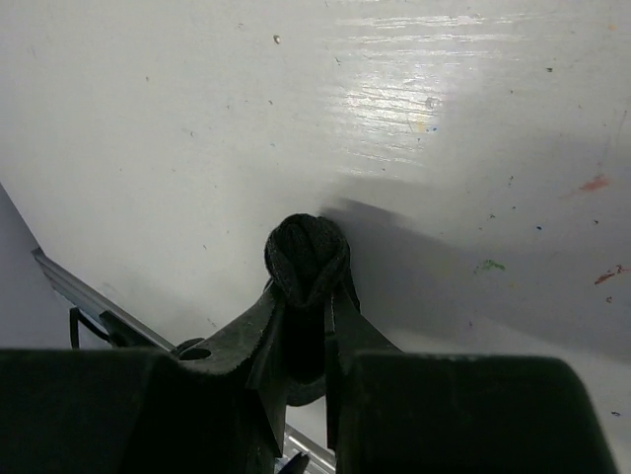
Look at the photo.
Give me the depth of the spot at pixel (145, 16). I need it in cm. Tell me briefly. Around 15.9cm.
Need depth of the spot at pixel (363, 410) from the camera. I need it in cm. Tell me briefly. I'd estimate 3.2cm.
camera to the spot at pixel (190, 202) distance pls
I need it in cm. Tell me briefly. 21.7cm from the camera.
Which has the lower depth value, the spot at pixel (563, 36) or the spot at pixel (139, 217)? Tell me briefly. The spot at pixel (563, 36) is the nearer one.
